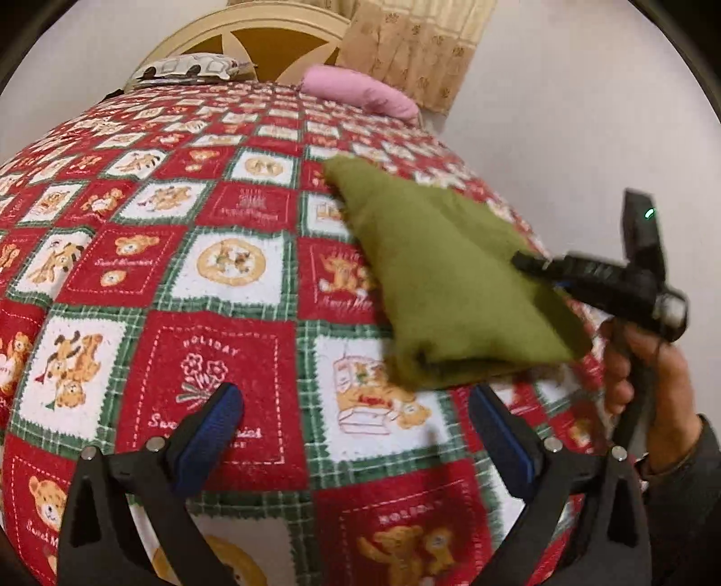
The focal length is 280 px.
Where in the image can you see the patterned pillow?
[185,70]

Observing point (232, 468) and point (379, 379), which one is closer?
point (232, 468)

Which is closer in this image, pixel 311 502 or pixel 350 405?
pixel 311 502

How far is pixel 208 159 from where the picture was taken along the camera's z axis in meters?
0.286

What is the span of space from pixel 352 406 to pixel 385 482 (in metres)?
0.044

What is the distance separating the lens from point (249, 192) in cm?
26.0

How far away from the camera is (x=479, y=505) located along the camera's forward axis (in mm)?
113

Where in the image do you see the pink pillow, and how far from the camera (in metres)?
(361, 93), 0.906 metres

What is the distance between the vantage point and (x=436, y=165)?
610mm

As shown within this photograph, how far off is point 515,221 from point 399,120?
2.715 feet

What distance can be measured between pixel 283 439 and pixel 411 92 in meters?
1.797

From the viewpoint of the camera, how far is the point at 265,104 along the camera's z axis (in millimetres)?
607

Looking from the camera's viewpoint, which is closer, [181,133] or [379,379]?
[379,379]

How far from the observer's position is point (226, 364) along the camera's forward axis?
132mm

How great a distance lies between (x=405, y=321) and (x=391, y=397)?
1.78 inches

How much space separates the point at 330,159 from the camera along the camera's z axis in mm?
326

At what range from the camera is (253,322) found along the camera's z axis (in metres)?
0.156

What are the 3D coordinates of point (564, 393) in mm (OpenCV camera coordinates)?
(204, 83, 198)

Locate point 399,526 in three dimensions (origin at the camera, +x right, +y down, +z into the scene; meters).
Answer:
(0.022, 0.103, 0.099)
